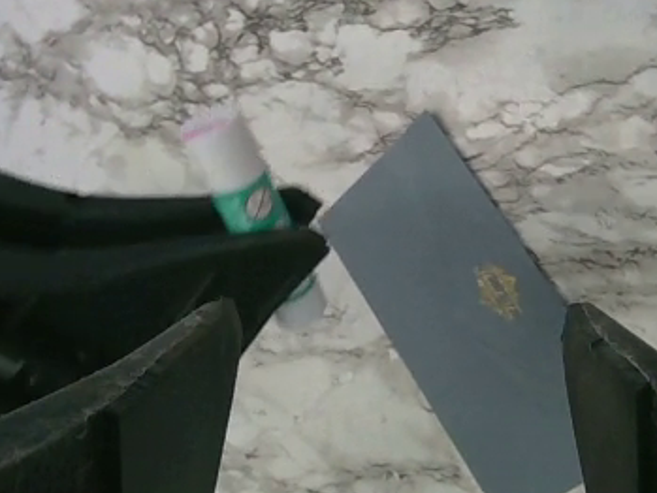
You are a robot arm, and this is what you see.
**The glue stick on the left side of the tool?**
yep

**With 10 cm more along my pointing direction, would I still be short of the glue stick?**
nope

